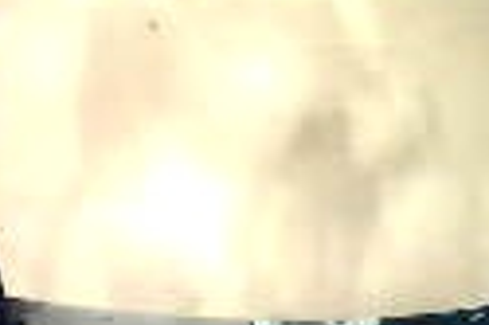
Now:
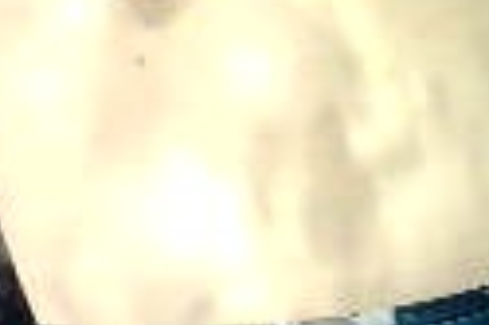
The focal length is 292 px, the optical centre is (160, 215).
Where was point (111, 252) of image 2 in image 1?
[92, 225]
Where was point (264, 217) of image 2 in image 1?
[260, 206]
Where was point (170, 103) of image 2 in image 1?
[177, 74]
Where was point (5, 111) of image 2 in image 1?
[3, 64]
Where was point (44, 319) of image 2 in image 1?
[15, 291]
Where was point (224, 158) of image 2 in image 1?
[227, 139]
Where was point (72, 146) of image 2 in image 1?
[67, 108]
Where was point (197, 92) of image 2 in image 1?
[208, 65]
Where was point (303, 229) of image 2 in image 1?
[299, 224]
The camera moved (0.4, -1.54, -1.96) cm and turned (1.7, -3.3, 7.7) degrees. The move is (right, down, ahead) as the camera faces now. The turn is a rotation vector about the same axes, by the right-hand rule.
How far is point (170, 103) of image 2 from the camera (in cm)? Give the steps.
Match in image 1: (177, 74)
Lens distortion: too large to triangulate
Depth: about 27.9 cm
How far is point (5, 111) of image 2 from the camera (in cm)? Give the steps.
Match in image 1: (3, 64)
Lens distortion: too large to triangulate
Depth: about 36.9 cm
